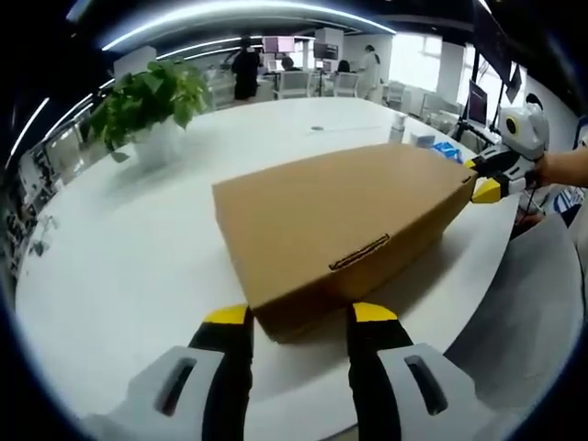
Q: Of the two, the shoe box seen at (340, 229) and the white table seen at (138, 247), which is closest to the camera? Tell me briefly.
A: It's the shoe box.
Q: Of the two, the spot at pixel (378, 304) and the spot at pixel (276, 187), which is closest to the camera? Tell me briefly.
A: It's the spot at pixel (276, 187).
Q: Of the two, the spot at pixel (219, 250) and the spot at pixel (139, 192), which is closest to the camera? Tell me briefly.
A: It's the spot at pixel (219, 250).
